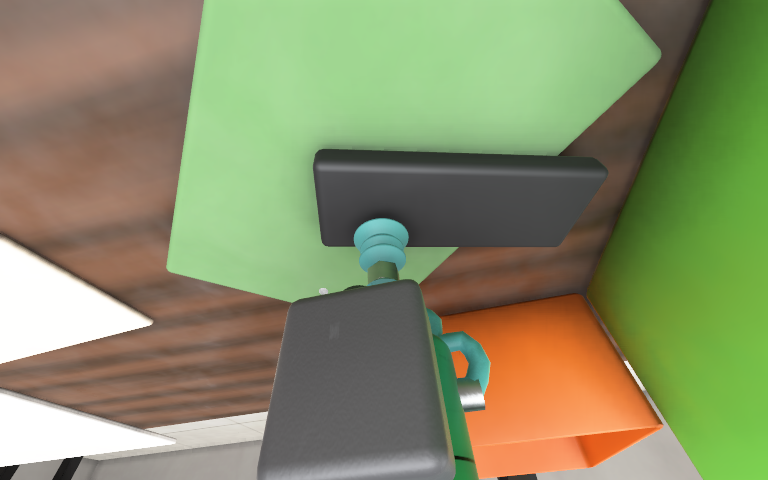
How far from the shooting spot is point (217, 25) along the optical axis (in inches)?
3.81

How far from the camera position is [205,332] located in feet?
0.88

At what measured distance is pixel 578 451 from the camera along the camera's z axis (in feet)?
1.03

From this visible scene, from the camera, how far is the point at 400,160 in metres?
0.12

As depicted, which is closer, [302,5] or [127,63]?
[302,5]

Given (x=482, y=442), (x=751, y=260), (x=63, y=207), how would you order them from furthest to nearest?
(x=482, y=442)
(x=63, y=207)
(x=751, y=260)

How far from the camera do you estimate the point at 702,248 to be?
0.14 m

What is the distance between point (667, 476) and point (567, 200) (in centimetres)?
222.3

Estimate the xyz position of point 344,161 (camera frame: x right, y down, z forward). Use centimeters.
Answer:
(-1.6, -3.2, 12.0)

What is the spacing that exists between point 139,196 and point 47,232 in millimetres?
70

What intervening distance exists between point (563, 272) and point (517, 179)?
0.469 feet

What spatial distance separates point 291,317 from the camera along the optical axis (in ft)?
0.22

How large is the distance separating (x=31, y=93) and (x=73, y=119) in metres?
0.01

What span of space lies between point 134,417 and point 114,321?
29.6 cm

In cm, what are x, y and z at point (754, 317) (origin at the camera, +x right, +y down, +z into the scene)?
(14.8, 3.1, 11.9)

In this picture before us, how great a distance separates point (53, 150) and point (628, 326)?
342 millimetres

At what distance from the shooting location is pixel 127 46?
11.4 cm

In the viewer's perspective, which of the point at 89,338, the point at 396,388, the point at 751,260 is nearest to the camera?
the point at 396,388

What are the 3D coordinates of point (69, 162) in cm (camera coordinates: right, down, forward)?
(-15.5, -3.8, 14.6)

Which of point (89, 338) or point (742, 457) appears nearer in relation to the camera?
point (742, 457)

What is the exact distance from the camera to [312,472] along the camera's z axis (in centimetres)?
4.6

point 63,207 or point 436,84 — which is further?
point 63,207

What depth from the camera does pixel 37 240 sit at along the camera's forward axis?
18.0 centimetres
